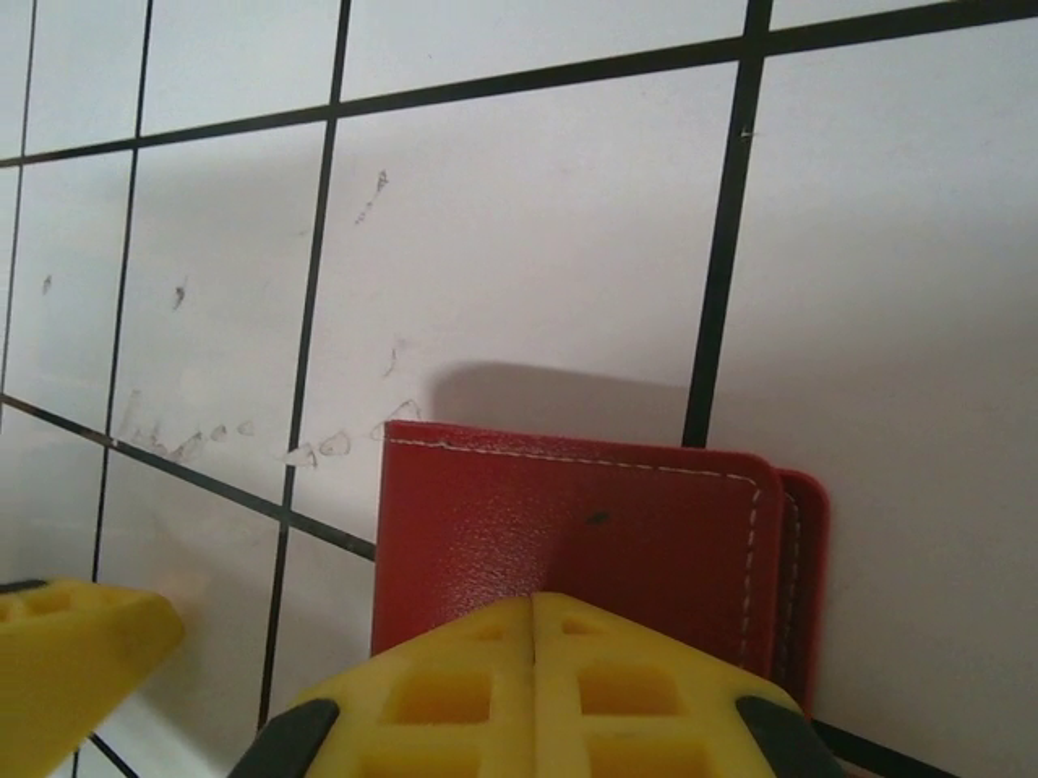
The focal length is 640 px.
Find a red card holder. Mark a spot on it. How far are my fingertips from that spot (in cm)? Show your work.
Where the fingertips would meet: pixel (532, 632), depth ~ 9.3 cm
Red card holder: pixel (672, 538), depth ~ 8.8 cm
Ahead = object depth - fingertip depth = 8.8 - 9.3 = -0.5 cm
Right of the fingertips ~ 1.9 cm
Down from the fingertips ~ -1.5 cm
Total distance = sqrt(ahead**2 + right**2 + down**2) = sqrt((-0.5)**2 + 1.9**2 + (-1.5)**2) = 2.5 cm
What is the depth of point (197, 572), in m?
0.182
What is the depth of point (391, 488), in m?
0.114
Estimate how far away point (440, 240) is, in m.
0.133
